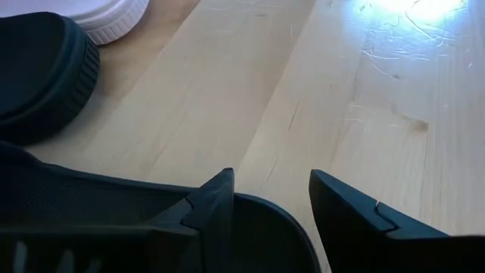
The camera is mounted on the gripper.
How far is it from the fingertips to the black slide near (49, 55)?
A) 0.203 meters
B) 0.144 meters
B

